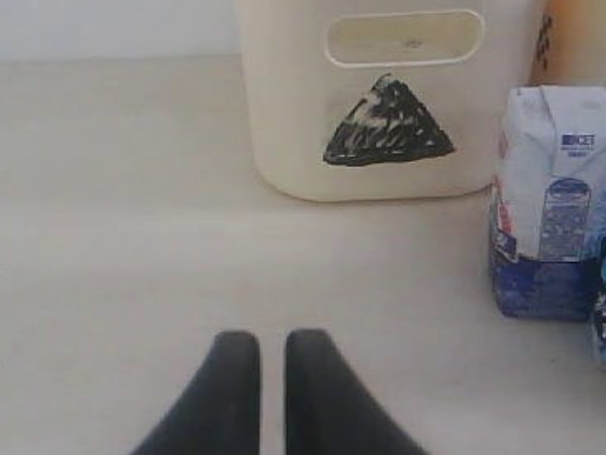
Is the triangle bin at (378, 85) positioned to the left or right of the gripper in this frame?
Right.
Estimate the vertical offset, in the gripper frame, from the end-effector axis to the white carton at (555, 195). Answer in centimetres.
Down by 4.7 centimetres.
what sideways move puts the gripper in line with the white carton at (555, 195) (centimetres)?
Right by 11.5 centimetres.
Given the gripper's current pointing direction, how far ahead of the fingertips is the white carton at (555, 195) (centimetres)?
22.1 centimetres.
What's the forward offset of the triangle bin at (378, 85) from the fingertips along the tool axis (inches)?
12.9 inches.
